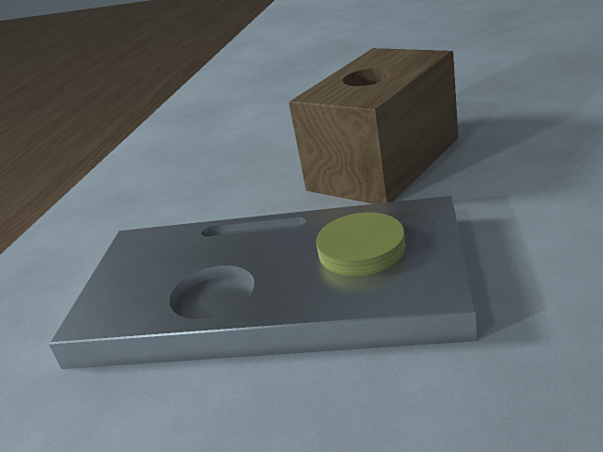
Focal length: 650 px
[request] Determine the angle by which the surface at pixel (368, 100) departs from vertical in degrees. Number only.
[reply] 90
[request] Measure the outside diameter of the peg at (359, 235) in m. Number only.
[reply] 0.033
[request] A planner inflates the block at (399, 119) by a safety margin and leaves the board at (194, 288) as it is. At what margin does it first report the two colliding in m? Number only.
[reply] 0.018
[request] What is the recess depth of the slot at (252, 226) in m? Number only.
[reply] 0.004
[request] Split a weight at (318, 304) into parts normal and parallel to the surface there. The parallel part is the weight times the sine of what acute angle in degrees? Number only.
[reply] 0
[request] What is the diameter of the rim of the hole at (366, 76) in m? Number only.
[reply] 0.023
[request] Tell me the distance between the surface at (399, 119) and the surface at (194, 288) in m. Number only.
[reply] 0.117
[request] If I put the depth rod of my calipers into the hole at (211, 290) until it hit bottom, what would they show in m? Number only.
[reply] 0.005
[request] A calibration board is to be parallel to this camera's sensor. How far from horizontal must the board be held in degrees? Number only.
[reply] 59
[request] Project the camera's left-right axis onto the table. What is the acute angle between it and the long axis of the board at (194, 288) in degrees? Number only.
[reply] 6
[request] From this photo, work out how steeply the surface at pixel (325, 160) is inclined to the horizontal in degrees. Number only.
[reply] 90
